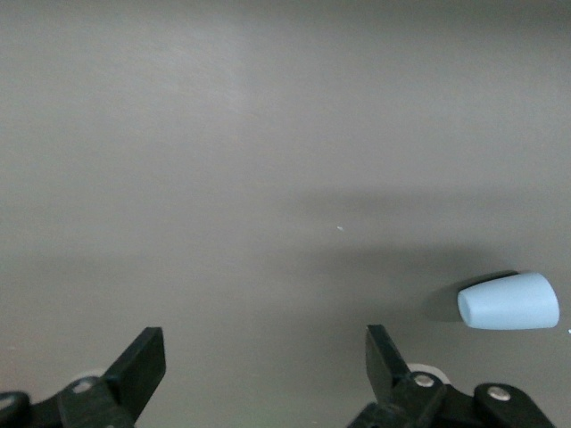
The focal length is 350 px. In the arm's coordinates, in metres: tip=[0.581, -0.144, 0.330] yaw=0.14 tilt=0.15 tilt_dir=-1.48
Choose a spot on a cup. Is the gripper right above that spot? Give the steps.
Cup: at (516, 302)
Going straight down, the gripper lands at: (282, 206)
Offset right in the picture ≈ 0.319 m
Offset up in the picture ≈ -0.129 m
Picture right, in the arm's axes = (cos(yaw), sin(yaw)) = (cos(0.14), sin(0.14)) = (0.990, 0.140)
Picture up, in the arm's axes = (-sin(yaw), cos(yaw)) = (-0.140, 0.990)
Move = offset right × picture right + offset up × picture up = 0.319 × (0.990, 0.140) + (-0.129) × (-0.140, 0.990) = (0.334, -0.083) m
Target = tip + move = (0.581, -0.144) + (0.334, -0.083) = (0.915, -0.227) m
Distance to move = √(0.334² + (-0.083)²) = 0.344 m
Lined up (within 0.02 m)? 0.344 ≥ 0.02, so no
